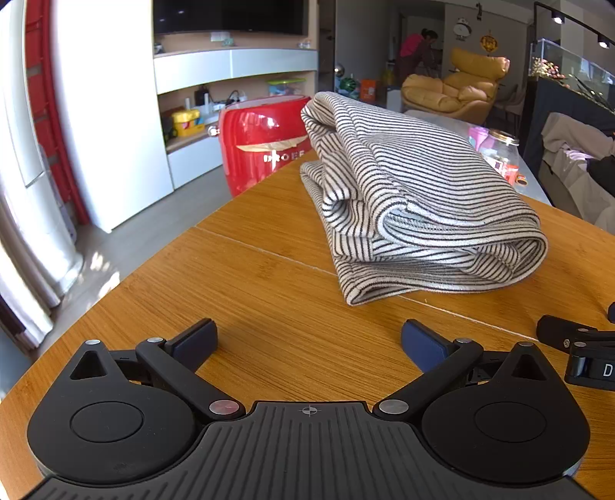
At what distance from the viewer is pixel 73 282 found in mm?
877

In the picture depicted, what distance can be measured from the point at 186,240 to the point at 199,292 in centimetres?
6.7

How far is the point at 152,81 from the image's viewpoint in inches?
41.60

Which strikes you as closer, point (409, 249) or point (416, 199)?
point (416, 199)

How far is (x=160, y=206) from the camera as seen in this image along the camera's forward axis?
1.36 m

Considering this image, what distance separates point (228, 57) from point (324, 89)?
1.40 metres

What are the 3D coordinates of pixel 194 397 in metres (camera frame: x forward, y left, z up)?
(0.064, 0.030, -0.037)

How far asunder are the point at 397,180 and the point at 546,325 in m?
0.14

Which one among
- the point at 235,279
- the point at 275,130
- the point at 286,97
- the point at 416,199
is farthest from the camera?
the point at 286,97

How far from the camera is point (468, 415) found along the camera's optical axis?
5.2 cm

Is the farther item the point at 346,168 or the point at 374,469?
the point at 346,168

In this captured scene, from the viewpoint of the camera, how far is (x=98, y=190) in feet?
3.56

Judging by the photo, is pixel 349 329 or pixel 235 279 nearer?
pixel 349 329

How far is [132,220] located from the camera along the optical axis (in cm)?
125.8

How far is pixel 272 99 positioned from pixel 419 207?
0.69 metres

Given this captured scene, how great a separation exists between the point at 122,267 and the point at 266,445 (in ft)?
3.88

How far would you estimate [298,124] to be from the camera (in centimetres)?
61.0

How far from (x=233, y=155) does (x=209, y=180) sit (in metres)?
1.05

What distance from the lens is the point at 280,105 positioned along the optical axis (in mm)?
596

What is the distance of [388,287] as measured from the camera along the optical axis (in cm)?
17.4

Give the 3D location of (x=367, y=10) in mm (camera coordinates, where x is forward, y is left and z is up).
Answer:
(3132, -899, 3715)

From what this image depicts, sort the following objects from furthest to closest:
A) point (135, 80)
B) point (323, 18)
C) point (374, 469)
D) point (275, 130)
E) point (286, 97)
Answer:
point (323, 18) > point (135, 80) > point (286, 97) > point (275, 130) > point (374, 469)

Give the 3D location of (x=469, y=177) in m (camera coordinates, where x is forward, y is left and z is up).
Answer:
(0.180, -0.117, 0.056)
